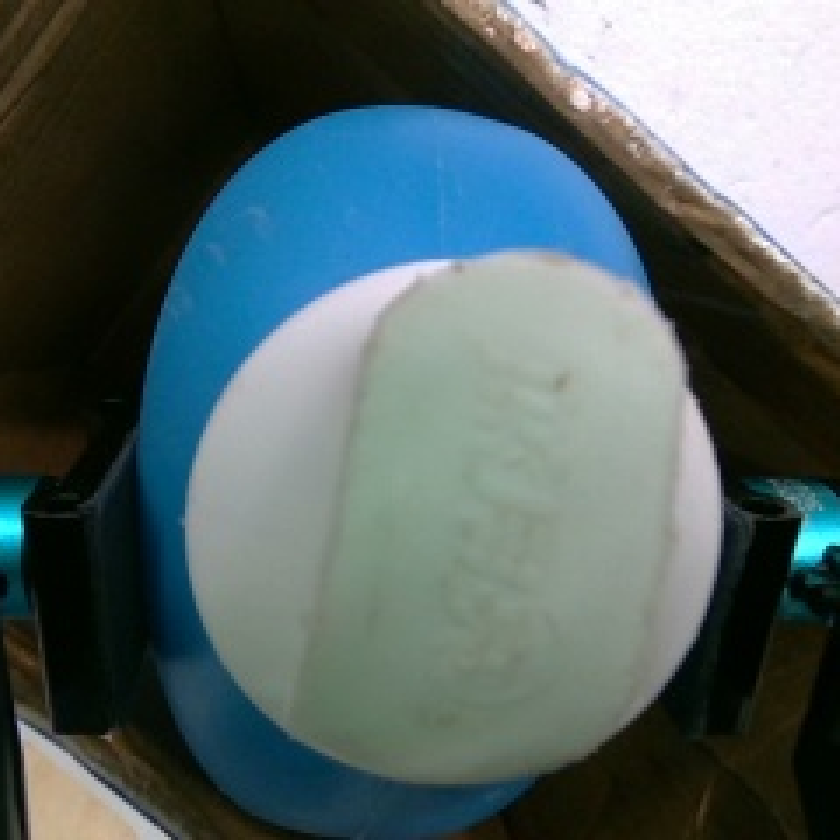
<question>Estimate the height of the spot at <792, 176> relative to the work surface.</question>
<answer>0.0cm</answer>
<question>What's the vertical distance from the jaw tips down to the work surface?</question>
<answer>14.9cm</answer>
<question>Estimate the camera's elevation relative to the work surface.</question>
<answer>26.1cm</answer>
